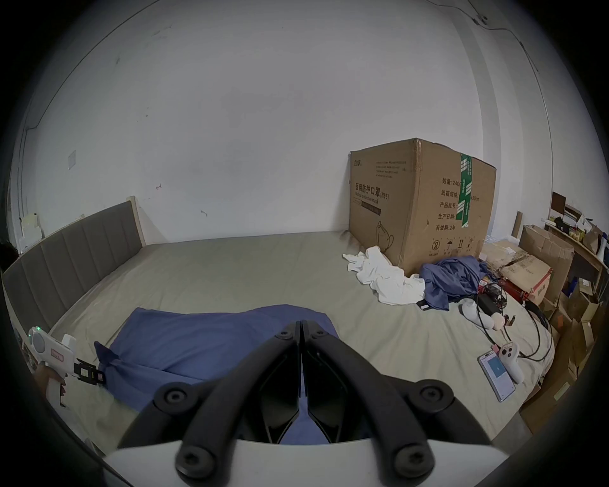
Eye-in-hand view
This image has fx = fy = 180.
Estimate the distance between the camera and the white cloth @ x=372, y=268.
618 millimetres

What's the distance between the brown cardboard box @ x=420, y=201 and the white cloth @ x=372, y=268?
284 millimetres

